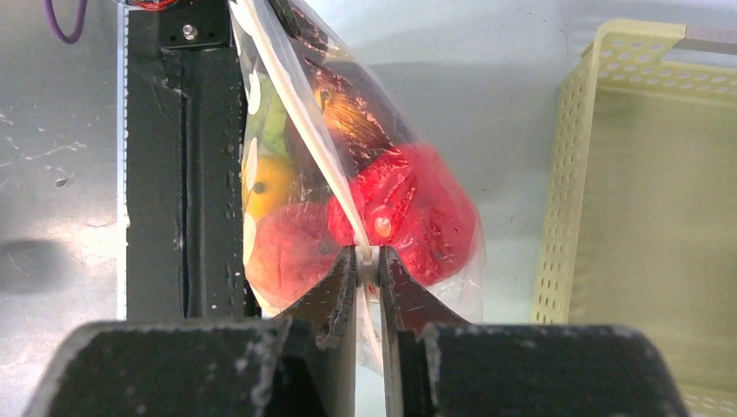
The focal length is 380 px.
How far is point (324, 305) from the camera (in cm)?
8.6
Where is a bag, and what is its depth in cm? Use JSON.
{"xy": [367, 204], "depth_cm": 16.2}
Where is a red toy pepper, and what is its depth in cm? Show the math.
Position in the image: (418, 213)
Opposite edges: (378, 159), (455, 272)
Size in the image = sqrt((455 - 378)^2 + (272 - 159)^2) = 137 px
Actual size: about 6.4 cm
Depth = focal length * actual size / size in the image = 380 * 6.4 / 137 = 17.8 cm
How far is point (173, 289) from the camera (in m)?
0.362
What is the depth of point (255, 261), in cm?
18.7
